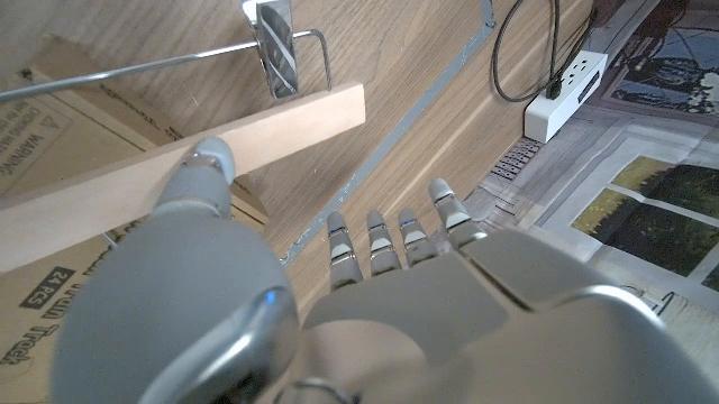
Q: Which is at a greater distance from the camera, the spot at (487, 157) or the wooden bar at (124, 189)?
A: Depth comparison of the spot at (487, 157) and the wooden bar at (124, 189): the farther is the spot at (487, 157).
Q: How far does the spot at (311, 125) lie from the point of view of this shot?
A: The spot at (311, 125) sits 170 mm from the camera.
Q: Find the real distance, not the image one, between the wooden bar at (124, 189) and the spot at (301, 294).
A: The wooden bar at (124, 189) and the spot at (301, 294) sit about 298 mm from each other.
Q: How far from the camera would you say the spot at (555, 60) is?
A: The spot at (555, 60) appears at a camera distance of 425 mm.
Q: Determine the distance from the spot at (555, 60) to the spot at (367, 67).
A: Going straight from the spot at (555, 60) to the spot at (367, 67) covers 383 mm.
